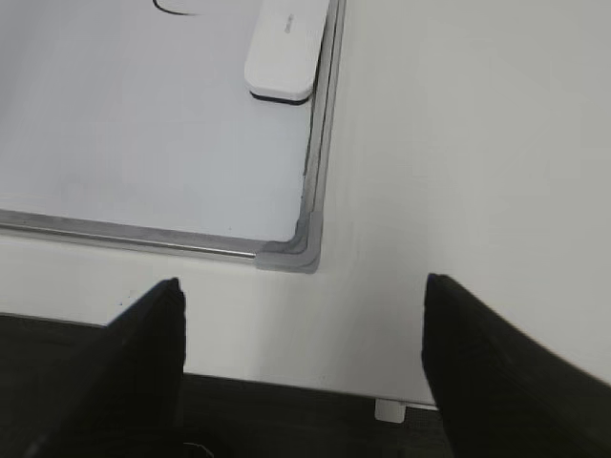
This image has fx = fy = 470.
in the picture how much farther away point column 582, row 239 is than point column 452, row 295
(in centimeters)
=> ~26 centimeters
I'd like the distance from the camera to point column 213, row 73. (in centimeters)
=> ~42 centimeters
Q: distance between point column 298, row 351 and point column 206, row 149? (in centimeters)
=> ~18 centimeters
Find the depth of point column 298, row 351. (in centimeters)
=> ~33 centimeters
